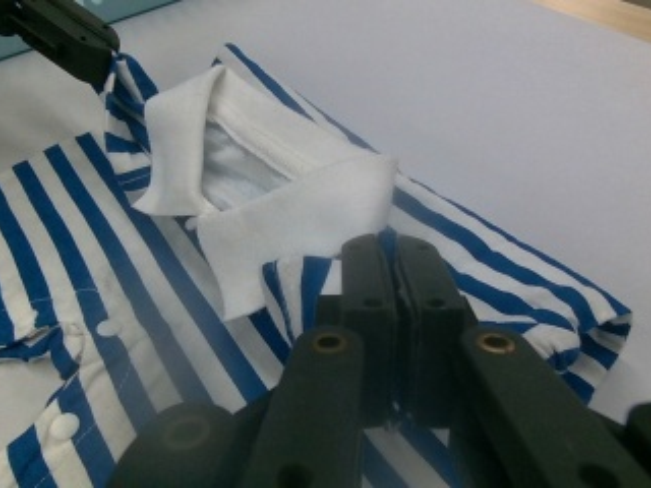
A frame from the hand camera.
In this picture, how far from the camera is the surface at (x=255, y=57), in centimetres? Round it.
It's about 33 centimetres away.

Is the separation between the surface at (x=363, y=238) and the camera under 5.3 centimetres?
No

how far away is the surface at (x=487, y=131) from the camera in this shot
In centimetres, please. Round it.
Around 25 centimetres.

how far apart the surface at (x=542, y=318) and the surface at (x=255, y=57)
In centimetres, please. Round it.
Looks like 28 centimetres.

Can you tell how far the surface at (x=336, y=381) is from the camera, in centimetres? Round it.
Depth: 6 centimetres.

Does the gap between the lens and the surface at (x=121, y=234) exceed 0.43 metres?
No

